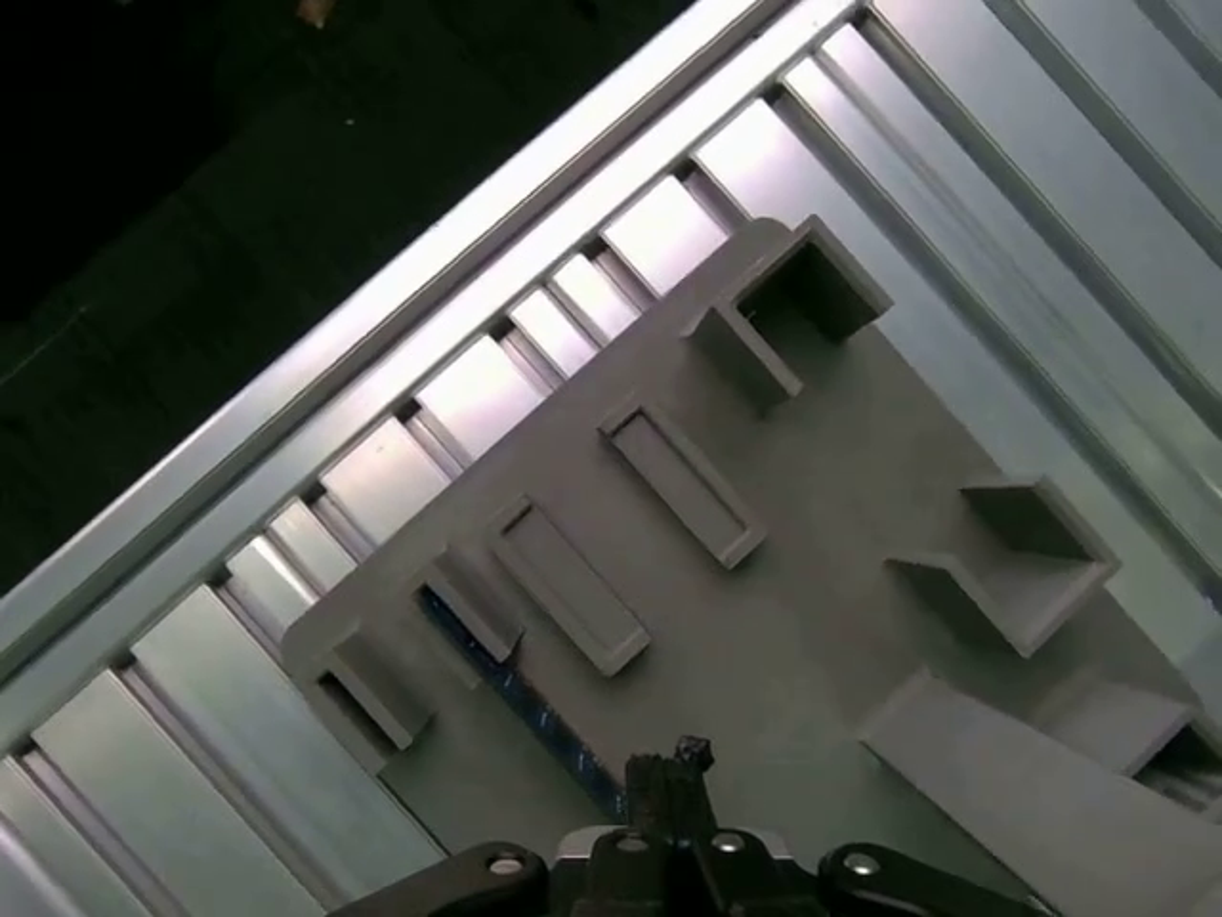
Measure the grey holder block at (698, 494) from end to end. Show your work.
True size ≈ 5.6 cm
Edges: (621, 410), (750, 551)
Size in the image = √((750 - 621)² + (551 - 410)²) = 191 px
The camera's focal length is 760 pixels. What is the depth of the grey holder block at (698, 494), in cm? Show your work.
Depth = focal length · true size / size in the image = 760 · 5.6 / 191 = 22.3 cm
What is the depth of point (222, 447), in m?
0.236
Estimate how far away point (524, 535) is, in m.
0.224
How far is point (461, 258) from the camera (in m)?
0.240
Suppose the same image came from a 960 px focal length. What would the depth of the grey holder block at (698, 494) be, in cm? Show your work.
Depth = focal length · true size / size in the image = 960 · 5.6 / 191 = 28.1 cm
